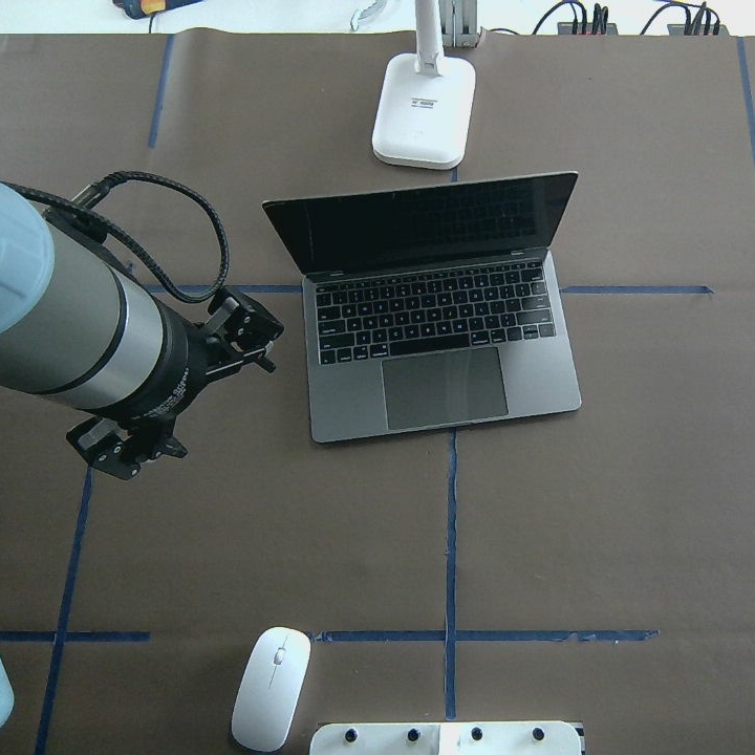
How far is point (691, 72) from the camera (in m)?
1.023
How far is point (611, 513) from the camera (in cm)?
79.8
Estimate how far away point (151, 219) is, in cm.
93.0
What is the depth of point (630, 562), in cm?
78.7
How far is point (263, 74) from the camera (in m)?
1.018
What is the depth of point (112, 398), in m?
0.383
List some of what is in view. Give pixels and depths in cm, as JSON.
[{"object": "grey laptop", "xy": [369, 264], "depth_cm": 89.5}, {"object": "white desk lamp", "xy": [423, 115], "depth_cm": 96.6}]
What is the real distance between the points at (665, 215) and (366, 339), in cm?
41.2
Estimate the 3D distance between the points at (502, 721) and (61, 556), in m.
0.495
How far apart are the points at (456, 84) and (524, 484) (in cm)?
54.4
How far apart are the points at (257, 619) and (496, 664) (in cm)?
25.1
